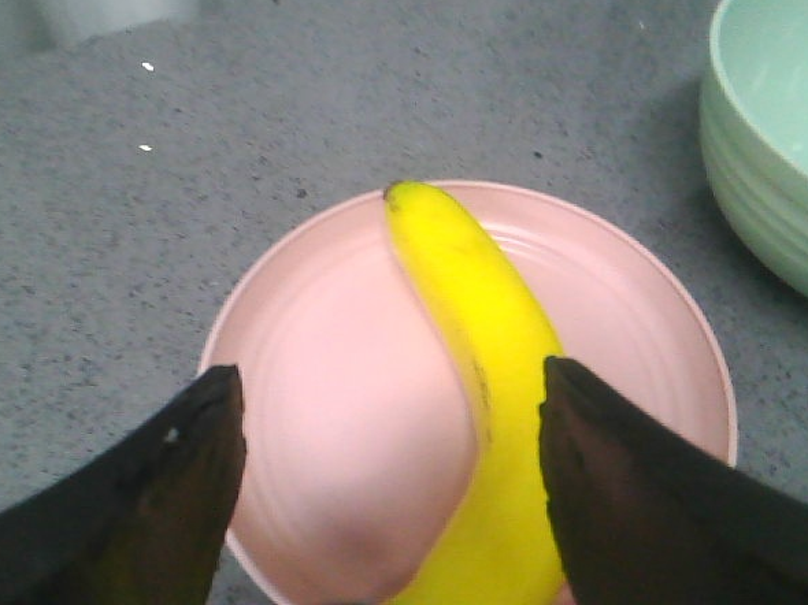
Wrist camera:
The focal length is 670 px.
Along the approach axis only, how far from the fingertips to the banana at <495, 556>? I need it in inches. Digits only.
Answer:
2.2
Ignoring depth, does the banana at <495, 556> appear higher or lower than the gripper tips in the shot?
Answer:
lower
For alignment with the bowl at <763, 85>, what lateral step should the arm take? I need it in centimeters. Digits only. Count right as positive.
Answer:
+18.1
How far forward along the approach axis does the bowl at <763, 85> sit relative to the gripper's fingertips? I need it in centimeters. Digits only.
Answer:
23.0
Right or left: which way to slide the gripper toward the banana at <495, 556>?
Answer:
right
